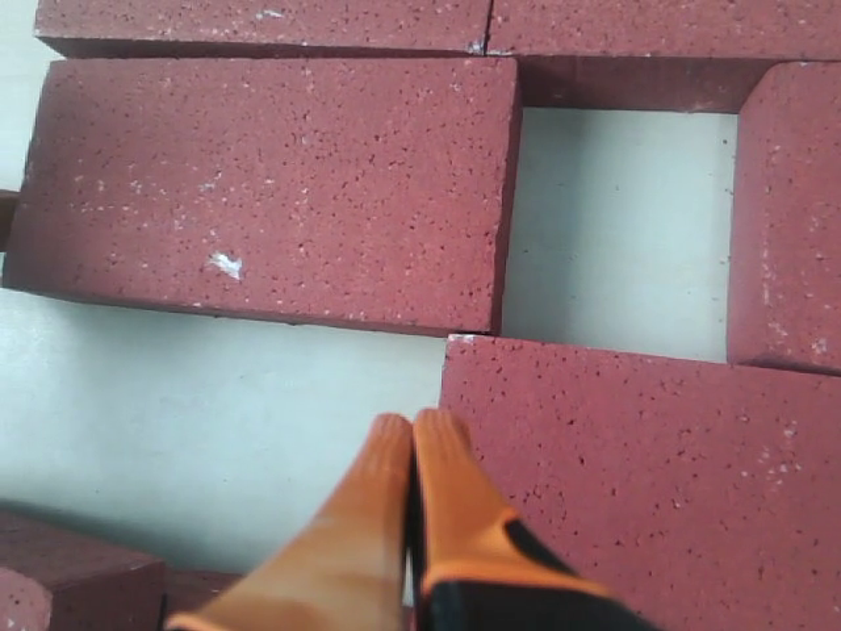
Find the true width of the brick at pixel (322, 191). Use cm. Approx. 11.9 centimetres.
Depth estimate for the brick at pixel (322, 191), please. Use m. Approx. 0.286 metres.
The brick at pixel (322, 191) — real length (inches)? Approx. 9.3 inches.
